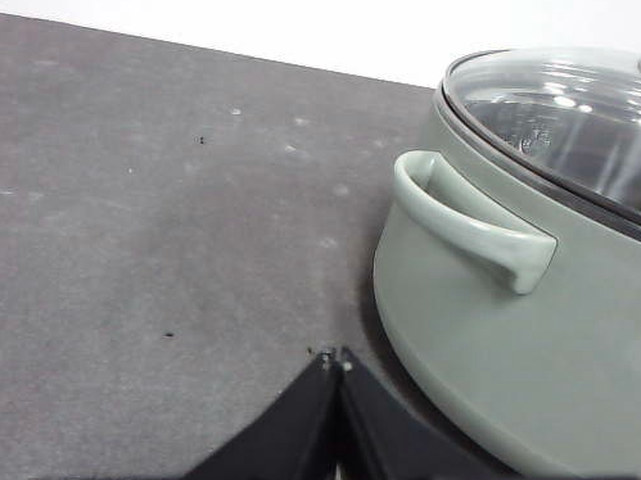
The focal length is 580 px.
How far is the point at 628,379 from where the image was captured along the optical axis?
20.9cm

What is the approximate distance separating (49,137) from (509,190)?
36.9 cm

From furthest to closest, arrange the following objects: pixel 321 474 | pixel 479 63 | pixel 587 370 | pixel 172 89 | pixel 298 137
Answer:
pixel 172 89 > pixel 298 137 > pixel 479 63 > pixel 587 370 > pixel 321 474

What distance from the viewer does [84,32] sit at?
2.246 feet

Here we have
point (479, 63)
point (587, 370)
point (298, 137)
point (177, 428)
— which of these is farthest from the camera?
point (298, 137)

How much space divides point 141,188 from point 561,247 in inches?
11.96

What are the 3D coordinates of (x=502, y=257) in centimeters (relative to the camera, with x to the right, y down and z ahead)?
(6.7, 0.6, 21.4)

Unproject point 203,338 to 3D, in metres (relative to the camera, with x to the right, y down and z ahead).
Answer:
(-0.061, 0.051, 0.305)

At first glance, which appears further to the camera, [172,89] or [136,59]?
[136,59]

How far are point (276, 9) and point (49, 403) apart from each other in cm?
59.7

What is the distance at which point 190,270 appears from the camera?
352mm

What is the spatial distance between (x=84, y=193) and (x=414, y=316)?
24.7 centimetres

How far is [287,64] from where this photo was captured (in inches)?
28.75

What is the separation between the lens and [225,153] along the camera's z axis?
1.619ft

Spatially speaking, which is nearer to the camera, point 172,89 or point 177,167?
point 177,167

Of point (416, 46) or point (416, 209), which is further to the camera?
point (416, 46)

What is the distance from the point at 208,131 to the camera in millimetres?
525

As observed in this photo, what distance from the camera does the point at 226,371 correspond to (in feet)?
0.948

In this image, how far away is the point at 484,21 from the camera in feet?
2.517

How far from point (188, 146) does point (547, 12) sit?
542mm

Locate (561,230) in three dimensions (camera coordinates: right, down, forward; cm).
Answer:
(8.7, -0.3, 20.8)

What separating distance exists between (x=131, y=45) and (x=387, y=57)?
12.66 inches

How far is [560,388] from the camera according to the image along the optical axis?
22.5cm
